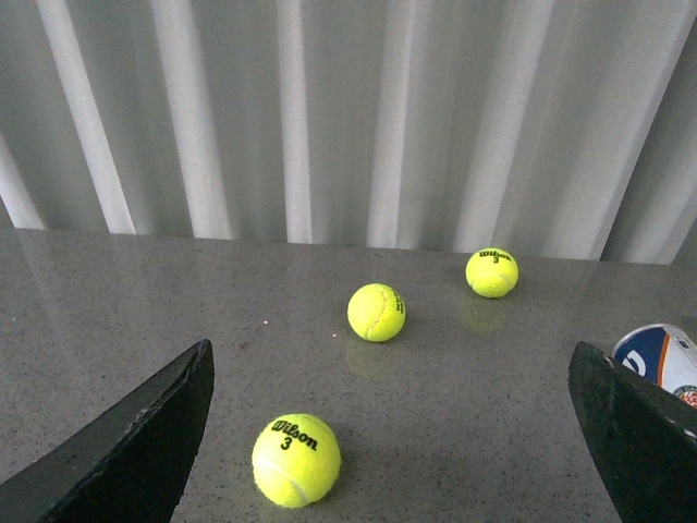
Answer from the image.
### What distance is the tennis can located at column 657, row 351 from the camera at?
Close to 33.7 cm.

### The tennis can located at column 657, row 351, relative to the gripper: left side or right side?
The answer is right.

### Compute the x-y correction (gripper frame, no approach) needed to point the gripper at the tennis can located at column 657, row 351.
You'd move 23.4 cm right and 15.6 cm down.

